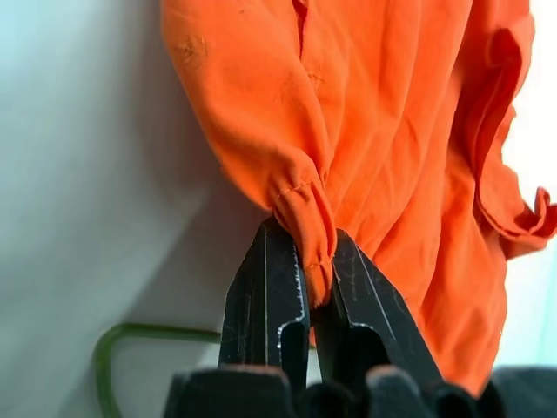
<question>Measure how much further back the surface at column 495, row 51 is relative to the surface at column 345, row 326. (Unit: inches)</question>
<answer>4.5 in behind.</answer>
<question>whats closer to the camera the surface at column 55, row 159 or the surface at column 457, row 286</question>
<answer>Should be the surface at column 55, row 159.</answer>
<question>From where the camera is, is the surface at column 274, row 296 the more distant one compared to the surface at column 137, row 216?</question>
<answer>no</answer>
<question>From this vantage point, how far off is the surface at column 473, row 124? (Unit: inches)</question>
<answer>The depth is 7.4 in.</answer>
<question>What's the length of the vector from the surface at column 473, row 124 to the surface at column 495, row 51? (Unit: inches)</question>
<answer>It comes to 1.4 in.</answer>
